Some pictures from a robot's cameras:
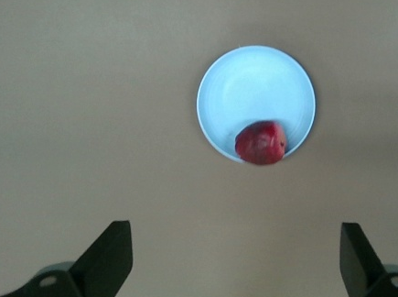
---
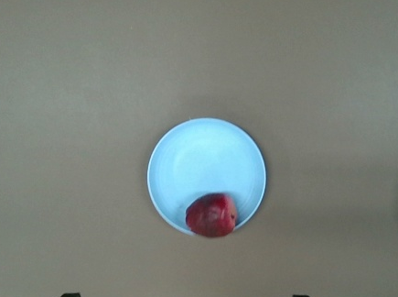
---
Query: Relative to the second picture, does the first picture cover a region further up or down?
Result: down
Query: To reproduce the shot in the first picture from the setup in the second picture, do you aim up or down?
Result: down
